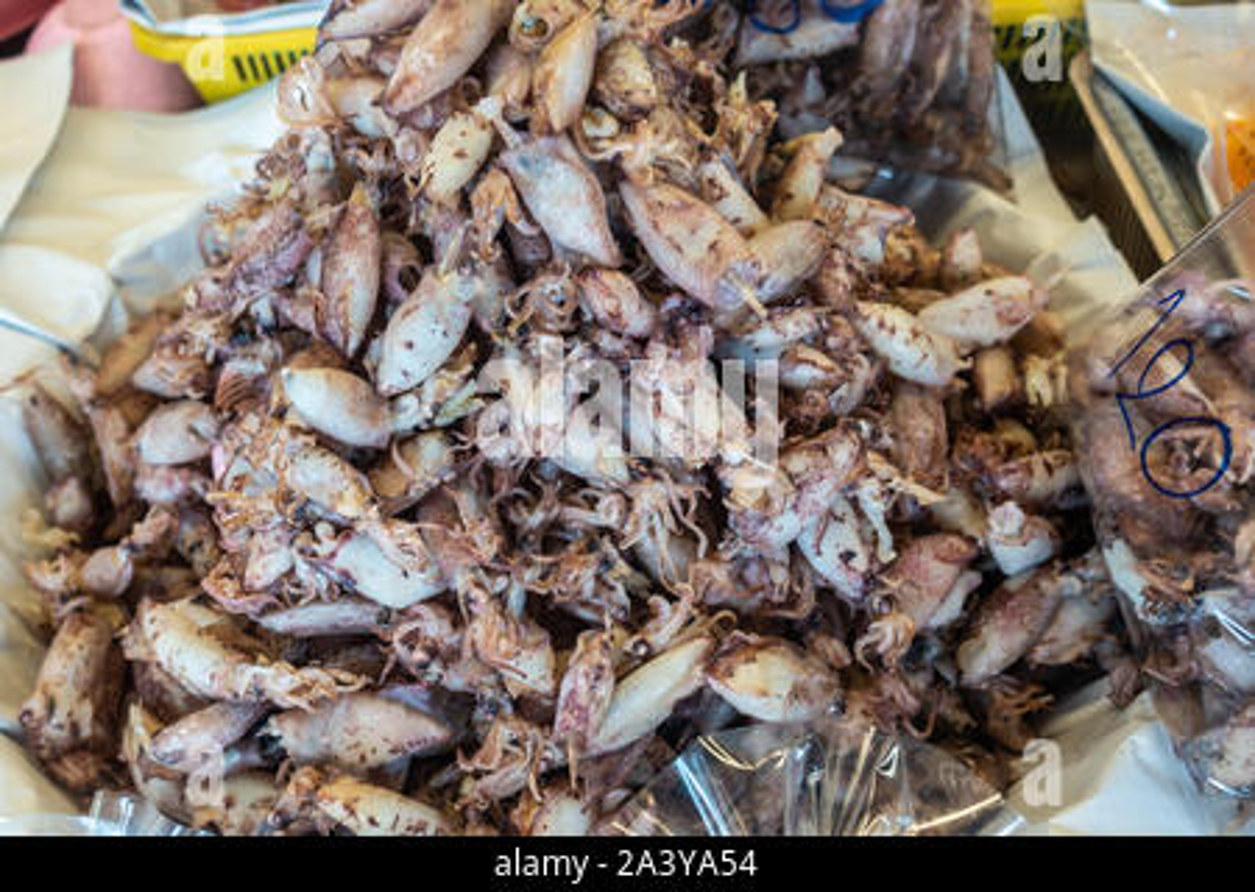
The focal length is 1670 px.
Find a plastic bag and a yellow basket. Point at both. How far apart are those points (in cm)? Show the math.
Plastic bag: pixel (815, 787), depth ≈ 60.1 cm
Yellow basket: pixel (227, 57), depth ≈ 91.0 cm
Gap across the image ≈ 43.9 cm
Depth gap = 91.0 − 60.1 = 30.9 cm
Straight-line distance = √(gap across the image² + depth gap²) = √(43.9² + 30.9²) = 53.7 cm
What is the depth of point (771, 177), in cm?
68.6
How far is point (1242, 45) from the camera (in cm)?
83.6
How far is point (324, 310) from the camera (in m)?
0.62
